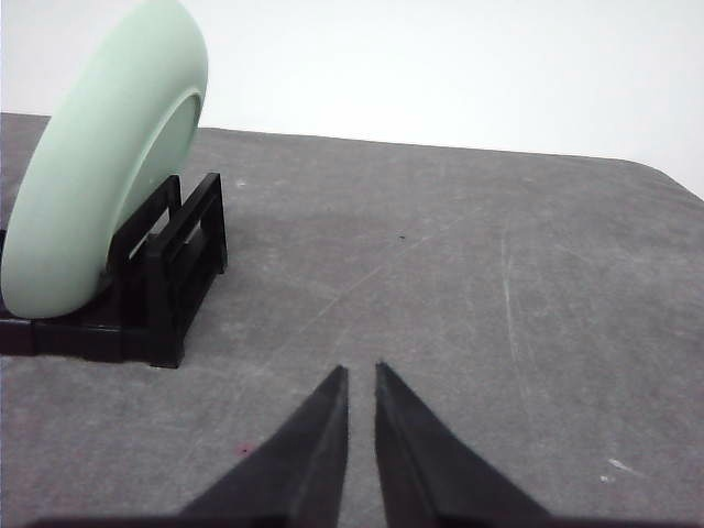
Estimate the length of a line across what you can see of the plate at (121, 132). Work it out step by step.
Physical span ≈ 17.2 cm
Edges: (7, 306), (195, 23)
Span in the image = √((195 − 7)² + (306 − 23)²) = 340 px
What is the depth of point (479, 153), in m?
0.690
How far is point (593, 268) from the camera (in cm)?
43.7
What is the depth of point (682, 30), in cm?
63.0
